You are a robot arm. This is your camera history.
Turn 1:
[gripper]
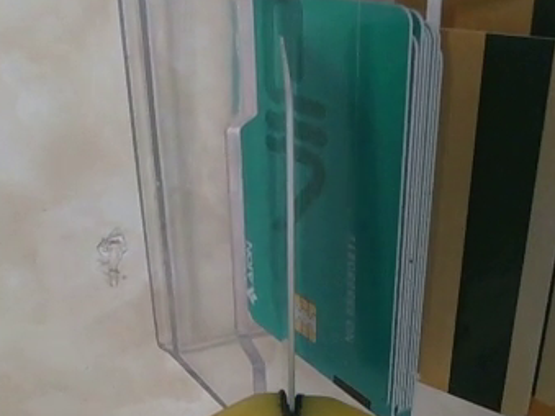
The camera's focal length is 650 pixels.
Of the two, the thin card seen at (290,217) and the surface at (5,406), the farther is the surface at (5,406).
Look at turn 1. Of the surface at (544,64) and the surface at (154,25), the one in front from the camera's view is the surface at (544,64).
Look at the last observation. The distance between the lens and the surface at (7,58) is 14.3 centimeters.
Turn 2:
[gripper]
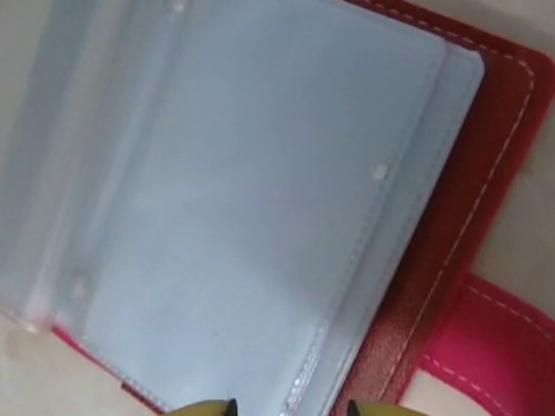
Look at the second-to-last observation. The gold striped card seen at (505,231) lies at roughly 13.2 centimeters from the camera.
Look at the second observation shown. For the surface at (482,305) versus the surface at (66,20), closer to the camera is the surface at (482,305).
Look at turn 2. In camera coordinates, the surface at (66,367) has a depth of 16.5 centimeters.
